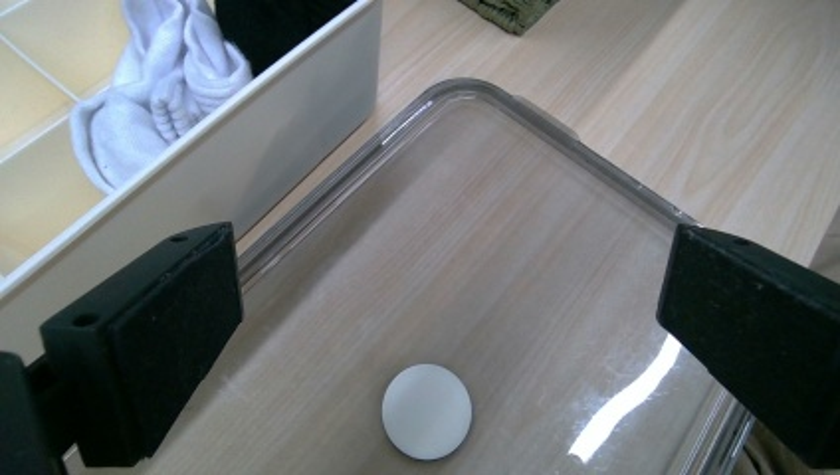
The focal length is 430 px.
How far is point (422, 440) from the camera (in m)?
0.165
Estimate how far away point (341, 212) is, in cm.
20.5
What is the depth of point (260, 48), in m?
0.154
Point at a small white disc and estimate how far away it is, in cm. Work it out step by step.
Position in the image: (426, 406)
Endpoints: (383, 412), (470, 412)
Apparent size = 470 - 383 = 87 px
Physical size ~ 3.4 cm
Distance = focal length * physical size / apparent size = 430 * 3.4 / 87 = 16.8 cm
